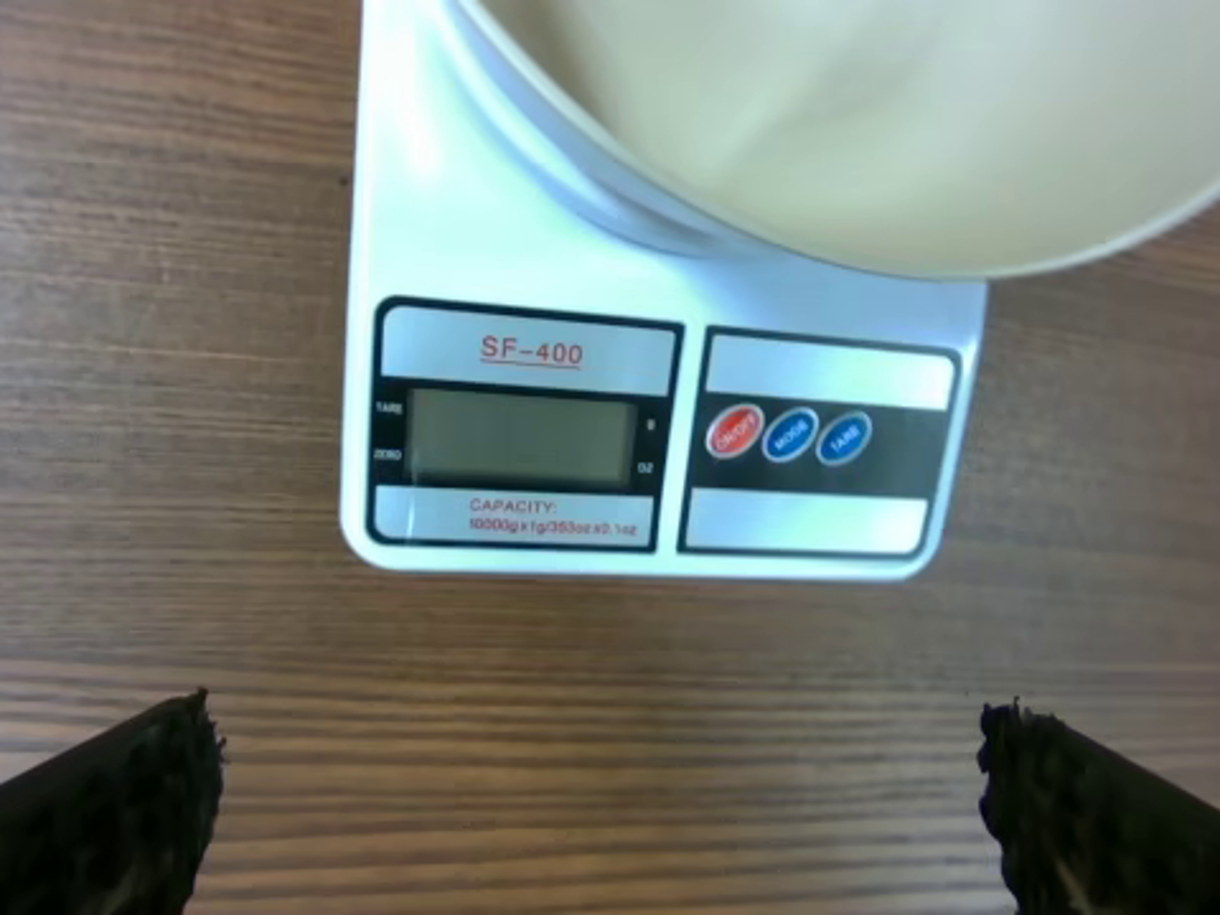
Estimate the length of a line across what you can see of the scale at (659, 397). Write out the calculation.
Real size ~ 15.1 cm
Opposite edges: (348, 283), (983, 306)
Apparent size = sqrt((983 - 348)**2 + (306 - 283)**2) = 635 px
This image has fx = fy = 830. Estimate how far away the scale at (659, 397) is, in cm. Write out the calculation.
Depth = focal length * real size / apparent size = 830 * 15.1 / 635 = 19.7 cm
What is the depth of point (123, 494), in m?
0.189
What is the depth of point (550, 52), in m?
0.157
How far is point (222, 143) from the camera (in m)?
0.184
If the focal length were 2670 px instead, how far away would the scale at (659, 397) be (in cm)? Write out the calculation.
Depth = focal length * real size / apparent size = 2670 * 15.1 / 635 = 63.5 cm
